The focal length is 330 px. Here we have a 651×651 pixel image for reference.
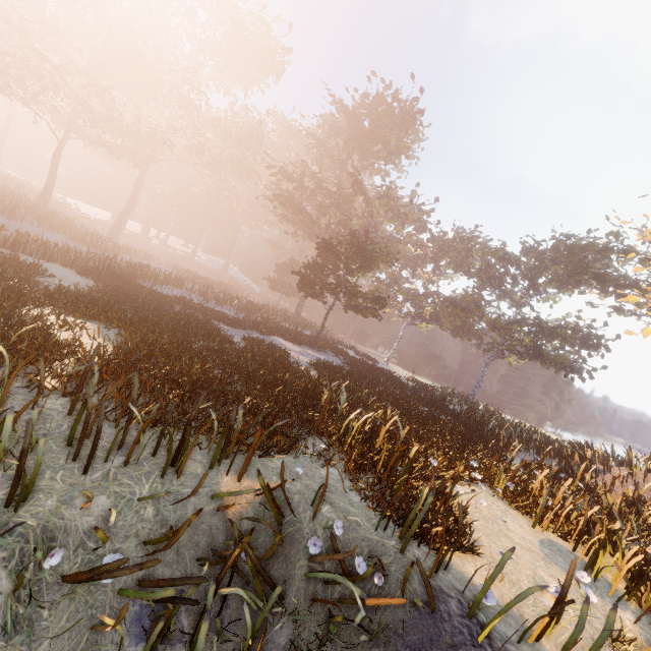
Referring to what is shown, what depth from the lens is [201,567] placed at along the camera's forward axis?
164 inches

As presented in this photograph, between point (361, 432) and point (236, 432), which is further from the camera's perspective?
point (361, 432)

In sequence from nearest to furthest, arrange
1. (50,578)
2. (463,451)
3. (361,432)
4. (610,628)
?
(50,578) → (610,628) → (361,432) → (463,451)

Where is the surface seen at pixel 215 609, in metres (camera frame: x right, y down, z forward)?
(-1.39, 3.57, 4.09)

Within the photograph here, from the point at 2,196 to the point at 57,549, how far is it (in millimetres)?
37639

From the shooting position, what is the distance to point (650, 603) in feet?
20.5

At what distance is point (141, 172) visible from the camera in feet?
145

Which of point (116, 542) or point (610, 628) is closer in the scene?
point (116, 542)

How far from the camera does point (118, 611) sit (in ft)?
11.4

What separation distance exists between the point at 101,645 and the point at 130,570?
136 cm

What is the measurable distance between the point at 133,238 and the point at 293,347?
48.9 m

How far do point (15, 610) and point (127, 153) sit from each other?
1849 inches

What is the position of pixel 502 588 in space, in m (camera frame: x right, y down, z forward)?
(2.76, 4.08, 5.05)

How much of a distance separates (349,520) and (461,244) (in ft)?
145

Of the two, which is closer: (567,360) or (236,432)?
(236,432)

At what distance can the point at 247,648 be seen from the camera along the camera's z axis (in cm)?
363

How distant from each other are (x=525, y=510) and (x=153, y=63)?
44.2 meters

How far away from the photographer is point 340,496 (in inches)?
224

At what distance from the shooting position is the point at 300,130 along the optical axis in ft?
119

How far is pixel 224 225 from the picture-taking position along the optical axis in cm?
6862

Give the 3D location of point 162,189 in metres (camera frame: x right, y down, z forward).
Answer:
(-31.63, -26.31, 63.06)

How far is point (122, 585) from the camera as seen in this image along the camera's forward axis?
3.55 meters

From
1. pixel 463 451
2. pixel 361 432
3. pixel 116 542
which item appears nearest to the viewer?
pixel 116 542
